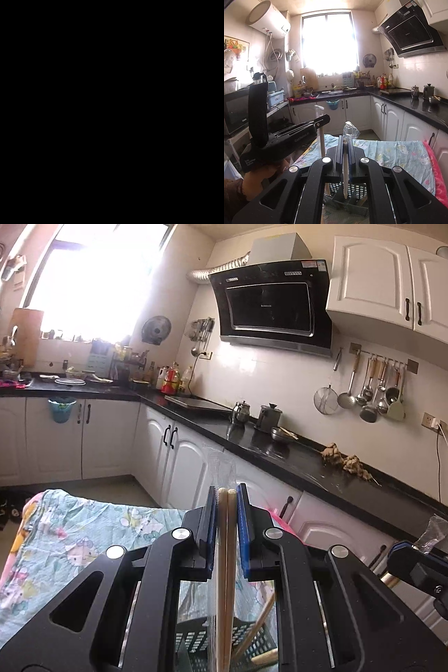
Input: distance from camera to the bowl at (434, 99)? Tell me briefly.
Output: Looks like 0.63 meters.
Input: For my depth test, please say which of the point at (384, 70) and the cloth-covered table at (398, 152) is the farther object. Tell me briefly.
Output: The point at (384, 70) sits farther back.
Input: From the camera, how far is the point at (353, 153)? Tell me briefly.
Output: It's about 0.09 meters away.
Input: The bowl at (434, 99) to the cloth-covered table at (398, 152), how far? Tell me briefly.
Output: 0.64 meters
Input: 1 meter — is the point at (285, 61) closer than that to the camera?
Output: nope
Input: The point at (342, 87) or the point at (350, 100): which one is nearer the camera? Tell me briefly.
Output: It's the point at (350, 100).
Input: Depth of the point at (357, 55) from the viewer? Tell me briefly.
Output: Roughly 1.88 meters from the viewpoint.
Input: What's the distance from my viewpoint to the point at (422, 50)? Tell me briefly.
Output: Roughly 0.75 meters from the viewpoint.
